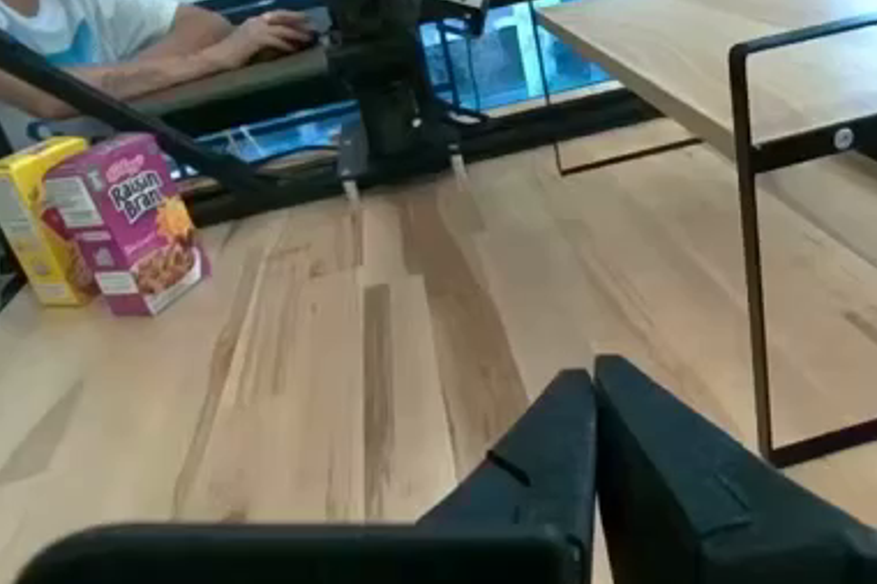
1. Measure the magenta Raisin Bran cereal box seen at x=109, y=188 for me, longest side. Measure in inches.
5.0 in
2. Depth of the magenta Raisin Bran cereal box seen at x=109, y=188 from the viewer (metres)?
0.543 m
